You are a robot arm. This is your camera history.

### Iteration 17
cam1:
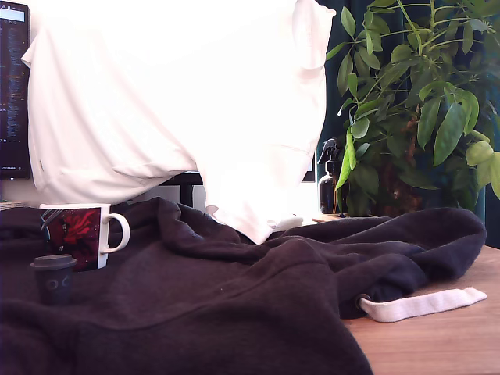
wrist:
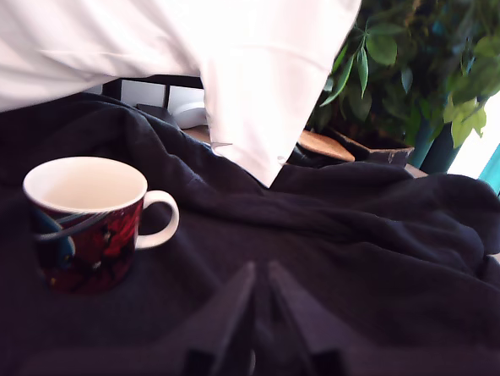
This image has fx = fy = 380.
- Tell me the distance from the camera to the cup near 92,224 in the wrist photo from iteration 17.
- As far as I can tell, the cup near 92,224 in the wrist photo from iteration 17 is 9.3 in from the camera.

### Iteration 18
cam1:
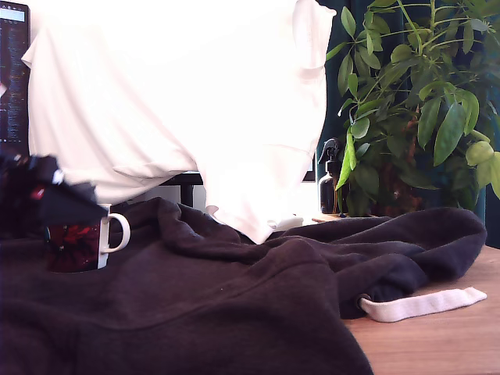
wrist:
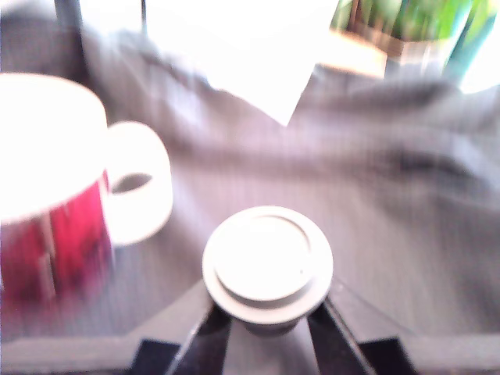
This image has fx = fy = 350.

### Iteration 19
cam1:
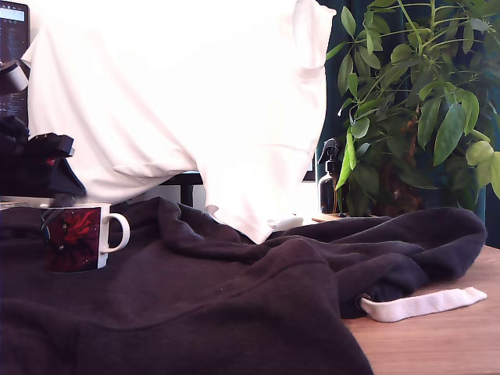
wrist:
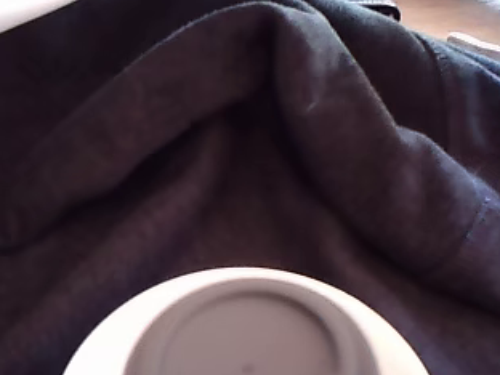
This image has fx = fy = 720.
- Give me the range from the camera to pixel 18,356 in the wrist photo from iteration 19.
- Pixel 18,356 in the wrist photo from iteration 19 lies at roughly 8.8 in from the camera.
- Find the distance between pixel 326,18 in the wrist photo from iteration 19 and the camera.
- The depth at pixel 326,18 in the wrist photo from iteration 19 is 12.9 in.
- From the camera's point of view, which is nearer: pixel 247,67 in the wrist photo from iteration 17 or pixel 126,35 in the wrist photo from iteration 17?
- Looking at pixel 247,67 in the wrist photo from iteration 17 and pixel 126,35 in the wrist photo from iteration 17, what sits nearer the lens is pixel 126,35 in the wrist photo from iteration 17.
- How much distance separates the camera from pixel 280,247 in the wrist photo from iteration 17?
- The distance from the camera to pixel 280,247 in the wrist photo from iteration 17 comes out to 15.4 in.
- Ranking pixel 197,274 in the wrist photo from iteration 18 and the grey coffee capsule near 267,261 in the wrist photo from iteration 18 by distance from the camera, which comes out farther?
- Depth comparison of pixel 197,274 in the wrist photo from iteration 18 and the grey coffee capsule near 267,261 in the wrist photo from iteration 18: the farther is pixel 197,274 in the wrist photo from iteration 18.
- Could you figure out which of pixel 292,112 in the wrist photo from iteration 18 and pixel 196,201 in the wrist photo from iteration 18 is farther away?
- Looking at pixel 292,112 in the wrist photo from iteration 18 and pixel 196,201 in the wrist photo from iteration 18, the one further back is pixel 292,112 in the wrist photo from iteration 18.
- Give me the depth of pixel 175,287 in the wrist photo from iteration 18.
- The distance between the lens and pixel 175,287 in the wrist photo from iteration 18 is 7.6 in.
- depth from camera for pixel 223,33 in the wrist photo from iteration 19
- The camera sees pixel 223,33 in the wrist photo from iteration 19 at a depth of 11.3 in.
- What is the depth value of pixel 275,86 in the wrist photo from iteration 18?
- The camera is separated from pixel 275,86 in the wrist photo from iteration 18 by 14.4 in.
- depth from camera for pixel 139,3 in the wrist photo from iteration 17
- The z-distance from the camera to pixel 139,3 in the wrist photo from iteration 17 is 15.2 in.
